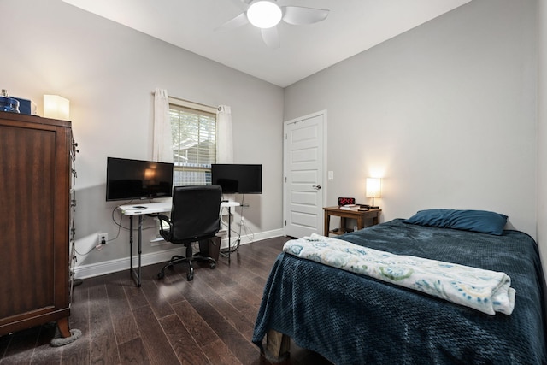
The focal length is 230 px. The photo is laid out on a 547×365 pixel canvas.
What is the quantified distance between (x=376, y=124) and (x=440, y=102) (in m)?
0.78

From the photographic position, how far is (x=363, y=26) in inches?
111

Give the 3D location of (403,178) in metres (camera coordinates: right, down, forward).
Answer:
(1.71, -0.06, 2.97)

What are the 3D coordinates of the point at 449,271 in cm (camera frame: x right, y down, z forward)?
(78, 39, 101)

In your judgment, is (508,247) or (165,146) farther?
(165,146)

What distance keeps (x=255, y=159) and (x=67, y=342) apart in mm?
3230

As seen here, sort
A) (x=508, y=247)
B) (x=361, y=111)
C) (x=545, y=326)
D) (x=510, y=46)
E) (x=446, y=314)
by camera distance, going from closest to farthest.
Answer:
(x=446, y=314) < (x=545, y=326) < (x=508, y=247) < (x=510, y=46) < (x=361, y=111)

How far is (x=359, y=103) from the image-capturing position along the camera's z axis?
3.47m

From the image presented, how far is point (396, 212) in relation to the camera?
9.95 feet

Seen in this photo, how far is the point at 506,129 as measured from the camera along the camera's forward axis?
2.24m

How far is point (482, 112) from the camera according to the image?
7.82 feet

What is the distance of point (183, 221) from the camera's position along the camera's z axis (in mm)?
2504

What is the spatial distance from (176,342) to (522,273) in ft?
6.81

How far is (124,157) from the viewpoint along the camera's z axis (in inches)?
111

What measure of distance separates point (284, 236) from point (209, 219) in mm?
2200

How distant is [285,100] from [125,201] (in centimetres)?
338

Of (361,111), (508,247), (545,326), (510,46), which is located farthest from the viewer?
(361,111)

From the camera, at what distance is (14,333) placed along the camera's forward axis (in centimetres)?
166

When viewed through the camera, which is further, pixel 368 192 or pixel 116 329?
pixel 368 192

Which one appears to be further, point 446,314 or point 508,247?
point 508,247

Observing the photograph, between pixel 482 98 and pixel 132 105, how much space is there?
4029 mm

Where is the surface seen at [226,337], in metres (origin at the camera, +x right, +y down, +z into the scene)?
(-0.33, 1.10, 1.61)

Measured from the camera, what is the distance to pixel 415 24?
111 inches
